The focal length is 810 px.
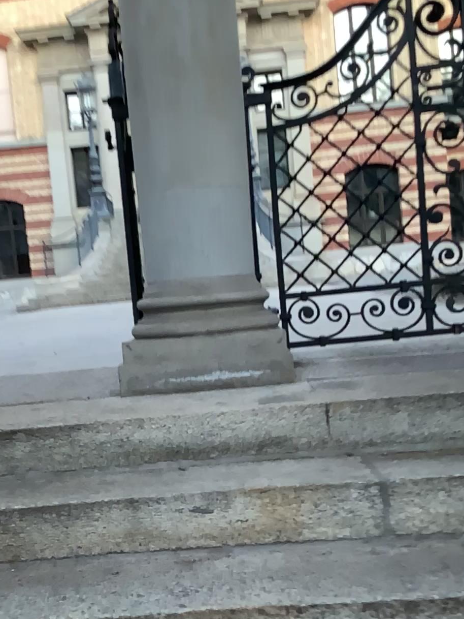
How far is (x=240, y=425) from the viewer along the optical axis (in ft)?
7.01

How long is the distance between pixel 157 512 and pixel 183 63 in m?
1.48

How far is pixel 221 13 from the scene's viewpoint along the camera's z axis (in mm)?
2680

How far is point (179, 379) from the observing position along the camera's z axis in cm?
256

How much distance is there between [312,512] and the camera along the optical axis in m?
1.82

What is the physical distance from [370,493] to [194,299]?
3.44 ft

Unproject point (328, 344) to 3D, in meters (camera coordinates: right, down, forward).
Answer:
(0.40, 0.15, 3.36)

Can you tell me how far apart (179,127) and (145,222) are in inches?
13.5

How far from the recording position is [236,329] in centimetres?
259

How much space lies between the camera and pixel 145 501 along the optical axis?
189 centimetres

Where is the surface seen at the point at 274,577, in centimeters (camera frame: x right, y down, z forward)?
(9, 54, 162)

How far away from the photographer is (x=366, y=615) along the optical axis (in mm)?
1493

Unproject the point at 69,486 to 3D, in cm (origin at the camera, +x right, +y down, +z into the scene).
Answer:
(-41, 44, 200)

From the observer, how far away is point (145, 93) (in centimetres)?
269

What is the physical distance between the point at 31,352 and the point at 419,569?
3.12 meters

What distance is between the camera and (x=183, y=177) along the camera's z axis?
8.67ft
